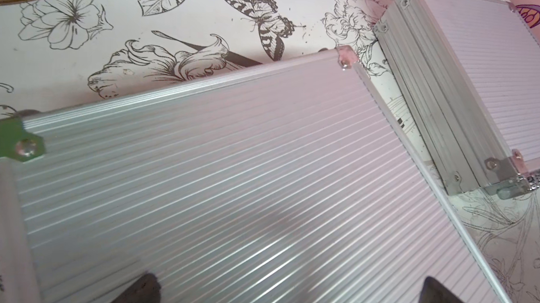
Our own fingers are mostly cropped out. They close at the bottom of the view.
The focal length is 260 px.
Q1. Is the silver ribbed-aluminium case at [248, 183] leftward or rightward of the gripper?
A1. Easy: left.

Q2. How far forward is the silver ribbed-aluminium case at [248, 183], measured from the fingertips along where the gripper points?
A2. That'd be 4.2 cm.

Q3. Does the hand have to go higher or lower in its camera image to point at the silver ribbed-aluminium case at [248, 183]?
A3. That's a move up.

